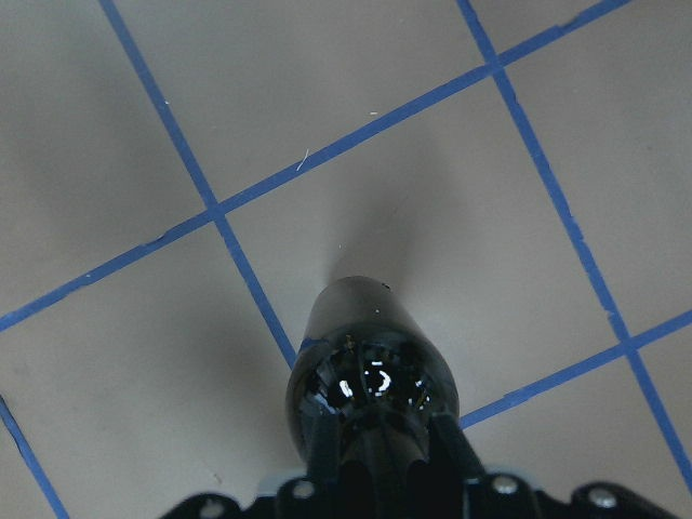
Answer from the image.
Looking at this photo, what's the depth of the surface at (215, 336) (centimetres)? Return JSON.
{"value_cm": 40.4}

Can you tell if the surface at (107, 449) is more than 30 centimetres away from the camera? Return JSON.
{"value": true}

What distance separates the surface at (566, 273) from the camera (centimetres)? Return JSON.
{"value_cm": 38.5}

Find out if the surface at (256, 289) is farther than 74 centimetres from the camera
Return JSON.
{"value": false}

The surface at (460, 350) — depth (centimetres)? Return JSON.
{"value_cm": 39.5}

From the viewpoint of this shot, is the surface at (650, 428) under 30 centimetres away? Return JSON.
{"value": false}

Check: the surface at (584, 424) nearer than 20 centimetres to camera? Return JSON.
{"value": false}

Calculate the distance from the surface at (215, 336) to the surface at (256, 289). Give it in centimetres. Return JSON.
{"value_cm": 5.2}

